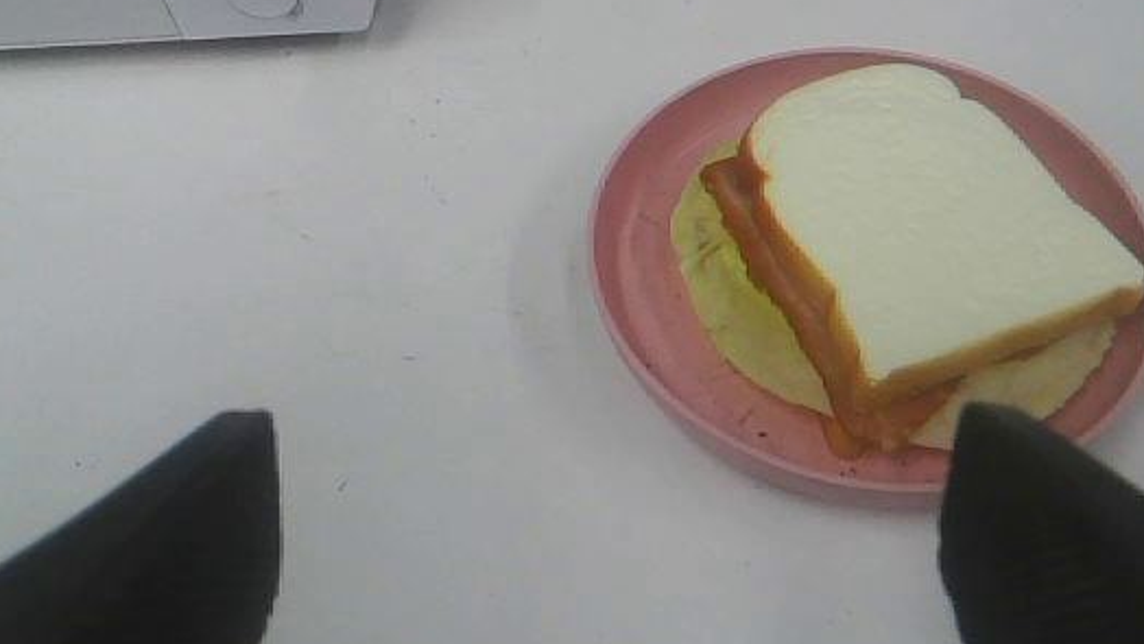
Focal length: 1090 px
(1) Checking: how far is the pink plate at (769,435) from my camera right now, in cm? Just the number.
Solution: 38.4
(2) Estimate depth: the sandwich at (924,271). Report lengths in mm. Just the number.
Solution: 370
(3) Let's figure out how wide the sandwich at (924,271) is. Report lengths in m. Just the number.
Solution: 0.144
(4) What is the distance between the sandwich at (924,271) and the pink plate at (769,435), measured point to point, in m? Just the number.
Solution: 0.078
